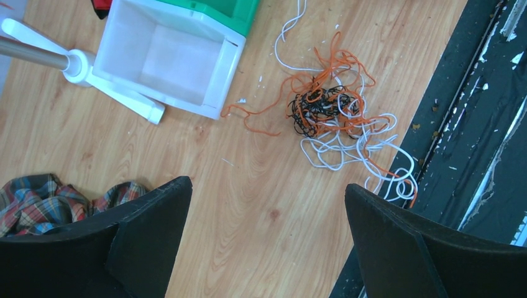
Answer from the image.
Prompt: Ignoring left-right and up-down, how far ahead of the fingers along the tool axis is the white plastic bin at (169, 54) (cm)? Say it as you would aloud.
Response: Thirty-one centimetres.

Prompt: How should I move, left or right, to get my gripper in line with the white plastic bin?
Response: Left.

